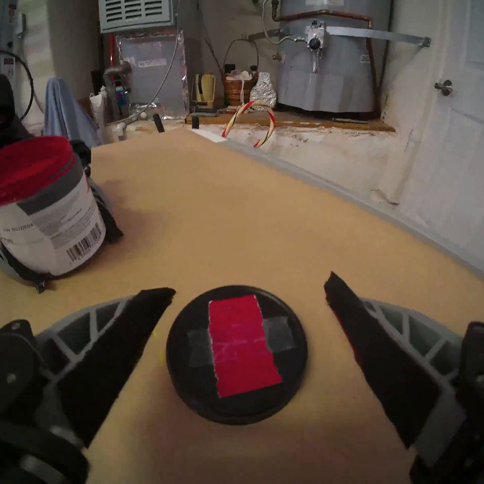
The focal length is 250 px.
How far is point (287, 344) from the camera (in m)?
0.12
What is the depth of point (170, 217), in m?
0.23
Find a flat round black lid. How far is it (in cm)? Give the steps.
Position in the image: (237, 353)
Endpoints: (167, 339), (304, 370)
Size in the image = √((304 - 167)² + (370 - 339)²) = 140 px
Real size ≈ 7.1 cm
Distance from the camera = focal length · real size / size in the image = 250 · 7.1 / 140 = 12.7 cm
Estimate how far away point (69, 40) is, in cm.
106.2
